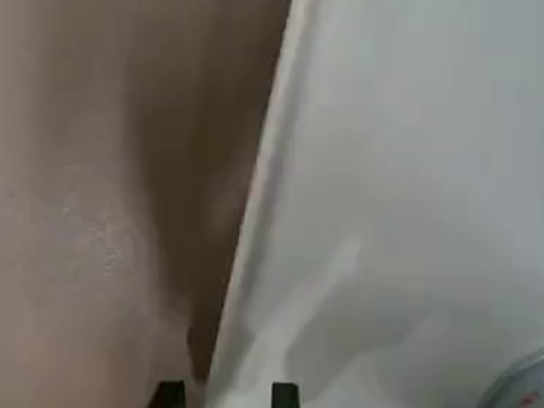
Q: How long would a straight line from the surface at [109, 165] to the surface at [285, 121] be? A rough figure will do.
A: approximately 5 centimetres
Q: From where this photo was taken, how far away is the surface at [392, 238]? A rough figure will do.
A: approximately 15 centimetres
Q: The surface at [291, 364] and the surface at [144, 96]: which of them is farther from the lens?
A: the surface at [291, 364]
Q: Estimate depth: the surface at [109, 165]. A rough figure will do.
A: approximately 15 centimetres
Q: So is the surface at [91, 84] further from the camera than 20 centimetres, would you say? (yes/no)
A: no
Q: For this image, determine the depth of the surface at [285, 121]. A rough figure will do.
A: approximately 14 centimetres
